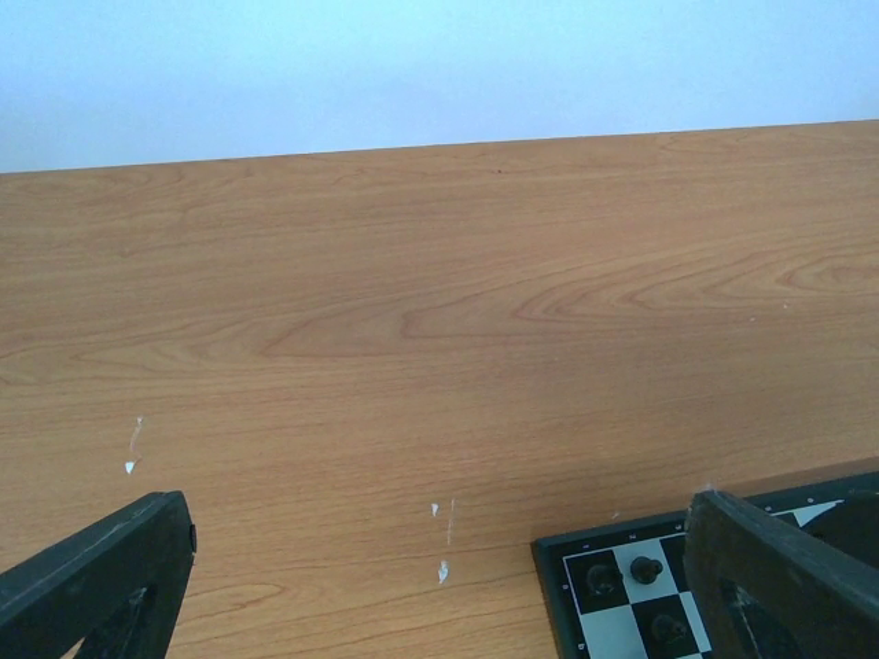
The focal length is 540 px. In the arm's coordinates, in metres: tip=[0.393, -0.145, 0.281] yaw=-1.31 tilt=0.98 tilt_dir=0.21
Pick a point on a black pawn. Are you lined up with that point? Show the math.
Black pawn: pixel (646, 569)
Spot straight below the gripper: (406, 614)
Gap right in the image ≈ 0.144 m
Gap up in the image ≈ 0.024 m
Image right, in the arm's axes = (cos(yaw), sin(yaw)) = (cos(-1.31), sin(-1.31)) = (0.258, -0.966)
Image up, in the arm's axes = (-sin(yaw), cos(yaw)) = (0.966, 0.258)
Move = gap right · image right + gap up · image up = 0.144 · (0.258, -0.966) + 0.024 · (0.966, 0.258) = (0.060, -0.133) m
Target = tip + move = (0.393, -0.145) + (0.060, -0.133) = (0.453, -0.278) m
Distance to move = √(0.060² + (-0.133)²) = 0.146 m
Lined up (within 0.02 m)? 0.146 ≥ 0.02, so no
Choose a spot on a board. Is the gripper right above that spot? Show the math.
Board: pixel (594, 625)
Spot straight below the gripper: (406, 614)
Gap right in the image ≈ 0.110 m
Gap up in the image ≈ -0.007 m
Image right, in the arm's axes = (cos(yaw), sin(yaw)) = (cos(-1.31), sin(-1.31)) = (0.258, -0.966)
Image up, in the arm's axes = (-sin(yaw), cos(yaw)) = (0.966, 0.258)
Move = gap right · image right + gap up · image up = 0.110 · (0.258, -0.966) + (-0.007) · (0.966, 0.258) = (0.022, -0.108) m
Target = tip + move = (0.393, -0.145) + (0.022, -0.108) = (0.415, -0.253) m
Distance to move = √(0.022² + (-0.108)²) = 0.110 m
Lined up (within 0.02 m)? 0.110 ≥ 0.02, so no
